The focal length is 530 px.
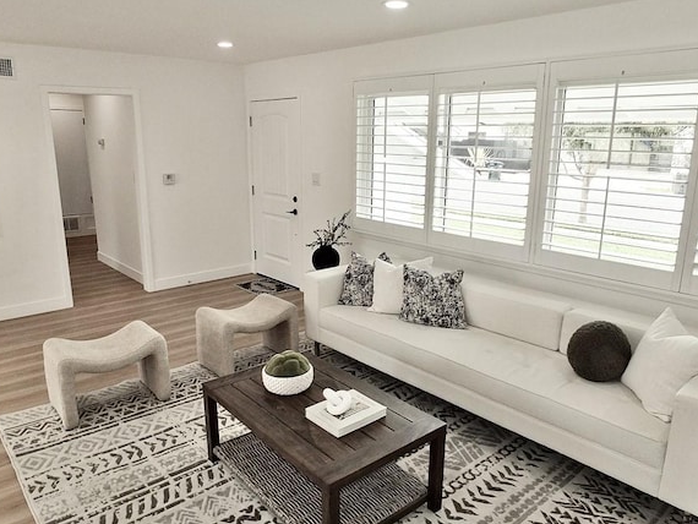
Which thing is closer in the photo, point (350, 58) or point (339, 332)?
point (339, 332)

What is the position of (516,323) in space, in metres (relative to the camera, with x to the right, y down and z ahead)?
(1.05, 0.39, 3.31)

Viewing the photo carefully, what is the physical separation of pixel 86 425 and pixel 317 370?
57.5 inches

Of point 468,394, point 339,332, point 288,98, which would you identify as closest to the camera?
point 468,394

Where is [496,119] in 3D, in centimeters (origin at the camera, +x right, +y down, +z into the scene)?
(104, -100, 371)

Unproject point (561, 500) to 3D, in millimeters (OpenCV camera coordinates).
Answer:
(1022, 1146, 2508)

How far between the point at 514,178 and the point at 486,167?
0.82 feet

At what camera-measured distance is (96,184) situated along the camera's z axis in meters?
6.97

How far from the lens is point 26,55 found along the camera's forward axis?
472cm

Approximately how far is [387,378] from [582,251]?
1563mm

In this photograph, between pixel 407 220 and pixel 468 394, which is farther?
pixel 407 220

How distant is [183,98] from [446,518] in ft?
16.2

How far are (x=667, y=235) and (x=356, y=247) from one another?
2.73 m

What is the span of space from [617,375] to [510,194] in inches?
57.7

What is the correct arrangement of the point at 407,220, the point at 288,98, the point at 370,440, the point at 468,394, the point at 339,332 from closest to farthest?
the point at 370,440 → the point at 468,394 → the point at 339,332 → the point at 407,220 → the point at 288,98

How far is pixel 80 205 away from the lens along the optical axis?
8.79 metres

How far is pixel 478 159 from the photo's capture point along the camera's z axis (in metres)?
3.85

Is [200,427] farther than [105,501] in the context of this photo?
Yes

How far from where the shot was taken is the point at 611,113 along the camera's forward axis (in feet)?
10.2

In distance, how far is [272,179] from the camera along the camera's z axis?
19.6ft

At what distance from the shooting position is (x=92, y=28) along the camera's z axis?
13.0 ft

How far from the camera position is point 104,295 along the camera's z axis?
5.67 meters

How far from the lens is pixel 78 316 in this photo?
5.03 m
